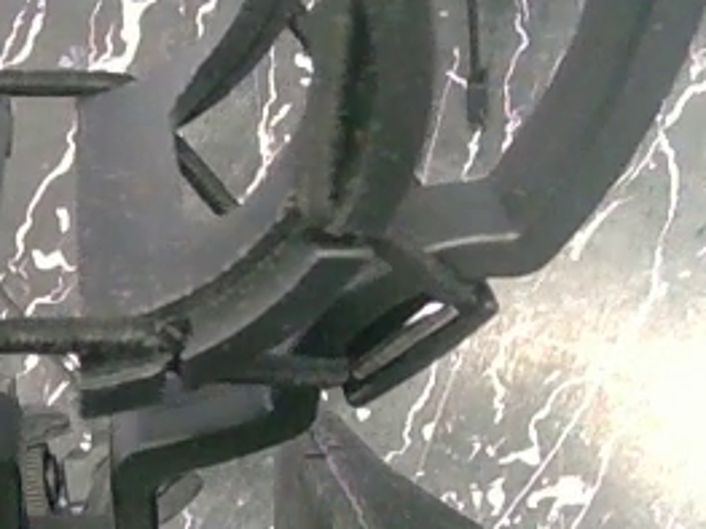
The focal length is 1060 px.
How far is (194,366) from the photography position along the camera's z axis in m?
0.093

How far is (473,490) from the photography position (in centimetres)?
42.5

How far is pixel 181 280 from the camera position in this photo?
9.3 cm

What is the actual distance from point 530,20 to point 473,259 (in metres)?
0.379

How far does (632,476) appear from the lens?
0.415 meters

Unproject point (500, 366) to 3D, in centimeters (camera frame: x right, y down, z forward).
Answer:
(5.6, 4.0, 43.1)

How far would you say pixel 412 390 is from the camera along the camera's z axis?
43.6cm

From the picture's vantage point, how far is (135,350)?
0.092 m

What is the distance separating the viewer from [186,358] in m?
0.092

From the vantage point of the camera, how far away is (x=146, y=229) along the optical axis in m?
0.102

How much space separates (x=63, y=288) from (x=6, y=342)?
0.401 m

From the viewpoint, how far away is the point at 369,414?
1.437 feet

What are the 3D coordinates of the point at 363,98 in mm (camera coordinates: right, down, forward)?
(1, -12, 76)

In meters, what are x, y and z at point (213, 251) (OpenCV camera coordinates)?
(-0.013, -0.001, 0.094)

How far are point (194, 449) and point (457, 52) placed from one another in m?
0.370

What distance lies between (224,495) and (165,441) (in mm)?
347

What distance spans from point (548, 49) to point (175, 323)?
0.380 metres

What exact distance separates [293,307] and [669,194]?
36.3 cm
